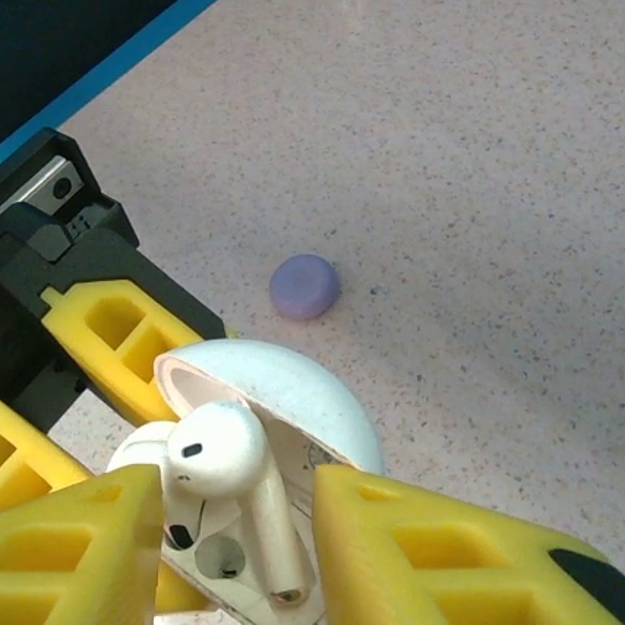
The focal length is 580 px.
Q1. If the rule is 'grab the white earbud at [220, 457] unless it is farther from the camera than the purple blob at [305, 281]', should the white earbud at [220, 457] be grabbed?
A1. yes

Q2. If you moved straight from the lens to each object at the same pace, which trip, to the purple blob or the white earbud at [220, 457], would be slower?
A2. the purple blob

